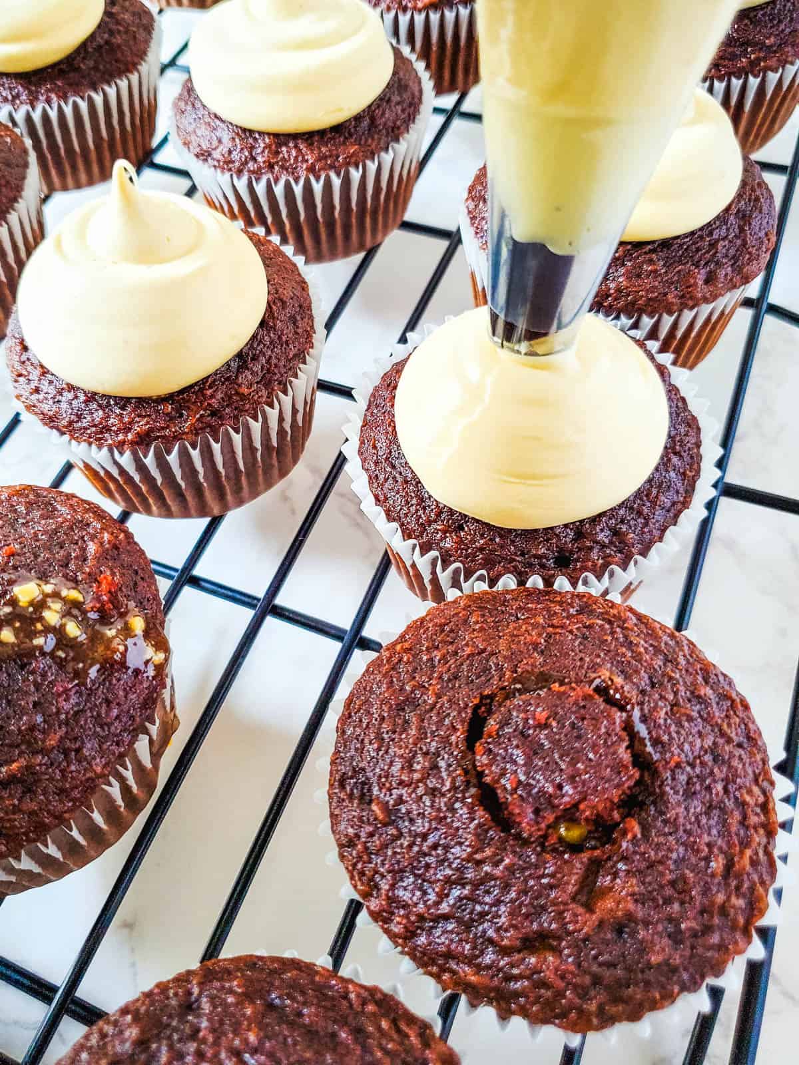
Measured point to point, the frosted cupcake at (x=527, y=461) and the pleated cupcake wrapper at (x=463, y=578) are 3.1cm apart.
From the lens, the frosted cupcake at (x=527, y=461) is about 24.4cm away.
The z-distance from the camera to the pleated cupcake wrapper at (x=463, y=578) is 26.4cm.
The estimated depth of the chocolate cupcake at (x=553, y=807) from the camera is 22.0cm.
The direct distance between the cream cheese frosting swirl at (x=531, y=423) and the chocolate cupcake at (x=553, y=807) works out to 6.6cm.
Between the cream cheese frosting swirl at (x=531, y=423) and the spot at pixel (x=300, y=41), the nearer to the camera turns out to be the cream cheese frosting swirl at (x=531, y=423).
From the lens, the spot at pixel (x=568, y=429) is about 24.1cm away.
